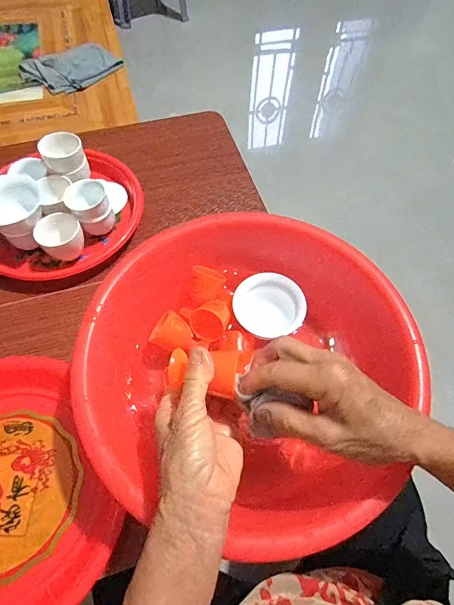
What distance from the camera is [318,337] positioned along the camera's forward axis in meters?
0.432

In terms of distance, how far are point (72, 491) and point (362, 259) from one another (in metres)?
0.385

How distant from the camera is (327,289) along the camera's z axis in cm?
41.3

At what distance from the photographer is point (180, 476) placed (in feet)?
0.785

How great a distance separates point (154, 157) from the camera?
1.950ft

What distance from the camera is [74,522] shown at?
0.351m

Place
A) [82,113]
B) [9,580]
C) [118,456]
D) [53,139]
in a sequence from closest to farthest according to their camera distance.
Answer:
[118,456] → [9,580] → [53,139] → [82,113]

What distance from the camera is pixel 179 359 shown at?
12.09 inches

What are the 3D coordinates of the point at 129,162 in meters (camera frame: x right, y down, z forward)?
(-0.159, -0.227, 0.582)

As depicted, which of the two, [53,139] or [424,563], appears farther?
[53,139]

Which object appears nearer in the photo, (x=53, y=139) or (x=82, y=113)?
(x=53, y=139)

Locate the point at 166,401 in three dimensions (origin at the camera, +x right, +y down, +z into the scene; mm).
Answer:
(-51, 83, 303)

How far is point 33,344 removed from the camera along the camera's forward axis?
0.561 meters

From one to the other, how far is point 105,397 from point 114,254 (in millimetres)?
232

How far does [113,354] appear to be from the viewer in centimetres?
36.6

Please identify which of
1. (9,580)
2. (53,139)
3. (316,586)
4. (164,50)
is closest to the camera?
(9,580)

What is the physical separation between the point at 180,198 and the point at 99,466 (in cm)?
40.3

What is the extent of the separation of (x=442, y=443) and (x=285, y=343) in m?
0.122

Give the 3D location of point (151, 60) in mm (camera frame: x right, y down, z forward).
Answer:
(-411, -1308, 1945)

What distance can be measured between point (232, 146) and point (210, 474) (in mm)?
537

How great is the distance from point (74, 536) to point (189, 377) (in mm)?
213

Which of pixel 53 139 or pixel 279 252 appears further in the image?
pixel 53 139

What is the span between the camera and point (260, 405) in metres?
0.270
